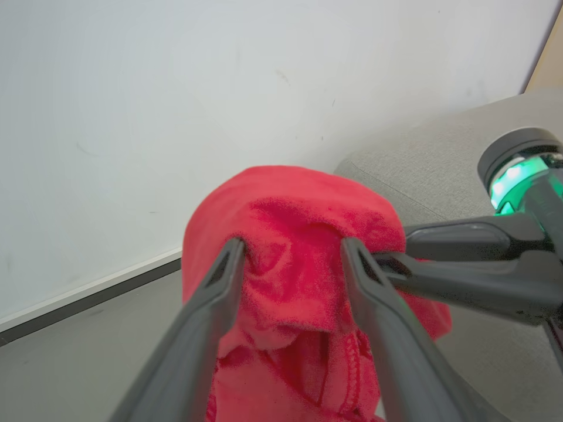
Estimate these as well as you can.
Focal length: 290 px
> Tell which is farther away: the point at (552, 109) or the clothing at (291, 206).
the point at (552, 109)
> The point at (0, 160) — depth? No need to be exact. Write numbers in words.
forty-seven centimetres
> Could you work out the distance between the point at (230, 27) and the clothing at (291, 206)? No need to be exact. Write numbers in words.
fifty-eight centimetres
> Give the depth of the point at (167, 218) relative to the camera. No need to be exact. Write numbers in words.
seventy centimetres
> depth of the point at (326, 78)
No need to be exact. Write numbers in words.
seventy-five centimetres
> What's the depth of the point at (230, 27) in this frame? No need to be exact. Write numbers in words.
fifty-seven centimetres
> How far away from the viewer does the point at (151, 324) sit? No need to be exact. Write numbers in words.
sixty-six centimetres
